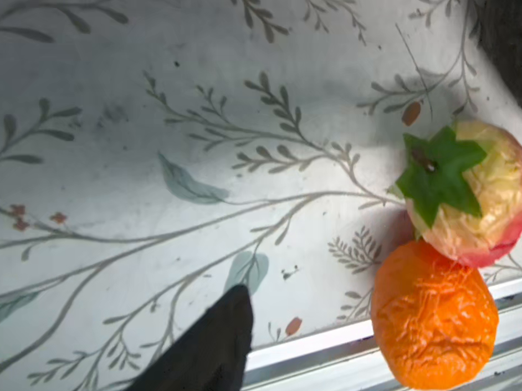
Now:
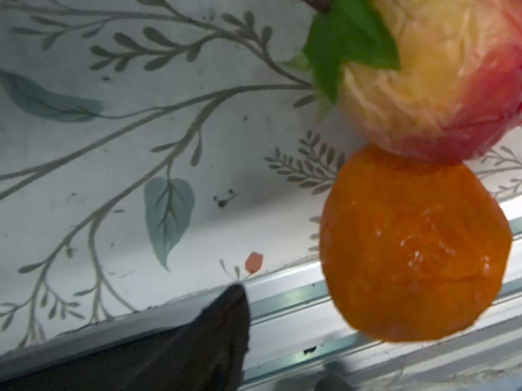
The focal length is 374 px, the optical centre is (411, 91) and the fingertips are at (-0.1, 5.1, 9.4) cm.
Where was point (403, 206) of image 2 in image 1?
[444, 290]
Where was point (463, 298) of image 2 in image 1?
[472, 355]
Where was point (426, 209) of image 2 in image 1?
[457, 294]
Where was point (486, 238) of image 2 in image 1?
[487, 317]
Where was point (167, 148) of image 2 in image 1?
[262, 230]
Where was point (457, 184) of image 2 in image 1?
[472, 279]
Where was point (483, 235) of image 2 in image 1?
[485, 314]
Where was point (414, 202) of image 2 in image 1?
[450, 289]
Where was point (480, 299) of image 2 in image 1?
[480, 357]
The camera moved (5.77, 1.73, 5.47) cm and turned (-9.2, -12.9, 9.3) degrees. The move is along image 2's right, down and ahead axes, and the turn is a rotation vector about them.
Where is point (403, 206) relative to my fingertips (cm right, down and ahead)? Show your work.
Same point in image 1: (444, 290)
Lens distortion: small
Without the rotation = (444, 290) rotated by (9.2, 12.9, -9.3) degrees = (554, 212)
Disparity in x = 554 - 403 = 151 px
Pixels from centre = 554 - 411 = 143 px
Depth = (focal length × move right - pixels from centre × move ahead) / disparity = (374 × 5.77 - 143 × 5.47) / 151 = (2157.98 - 782.21) / 151 = 1375.77 / 151 = 9.1 cm
Right of the camera ≈ -0.2 cm
Down from the camera ≈ 2.6 cm
Offset = (right, down, depth) - fingertips = (-0.2, 2.6, 9.1) - (-0.1, 5.1, 9.4) = (-0.1, -2.5, -0.3) cm
Would closing now pinch that exact spot? no
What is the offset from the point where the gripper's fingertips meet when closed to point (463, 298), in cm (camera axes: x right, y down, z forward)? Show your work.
Same point in image 1: (472, 355)
Lens distortion: small
Without the rotation = (472, 355) rotated by (9.2, 12.9, -9.3) degrees = (590, 270)
Disparity in x = 590 - 463 = 127 px
Pixels from centre = 590 - 411 = 179 px
Depth = (focal length × move right - pixels from centre × move ahead) / disparity = (374 × 5.77 - 179 × 5.47) / 127 = (2157.98 - 979.13) / 127 = 1178.85 / 127 = 9.3 cm
Right of the camera ≈ 1.3 cm
Down from the camera ≈ 4.8 cm
Offset = (right, down, depth) - fingertips = (1.3, 4.8, 9.3) - (-0.1, 5.1, 9.4) = (1.4, -0.3, -0.1) cm
Would closing now pinch that exact spot? yes
